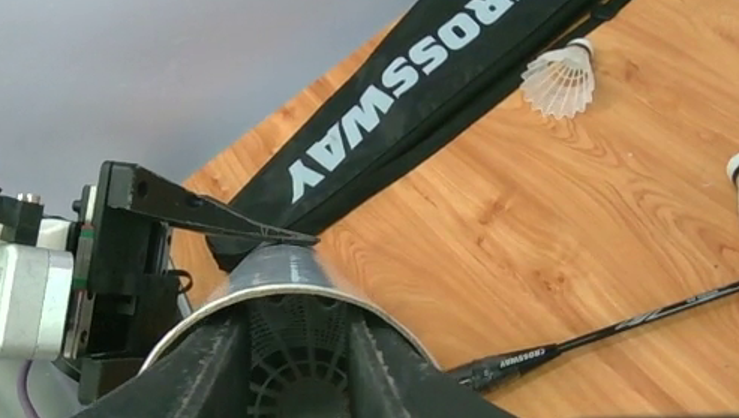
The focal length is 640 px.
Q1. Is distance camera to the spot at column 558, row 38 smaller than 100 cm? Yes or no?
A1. yes

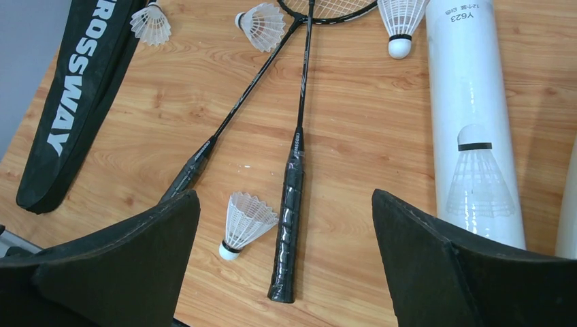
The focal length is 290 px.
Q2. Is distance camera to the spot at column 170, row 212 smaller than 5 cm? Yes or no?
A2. no

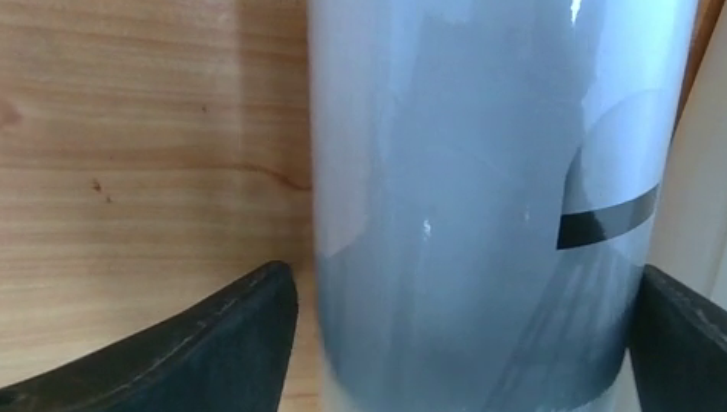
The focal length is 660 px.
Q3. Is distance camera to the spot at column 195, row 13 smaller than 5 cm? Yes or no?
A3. no

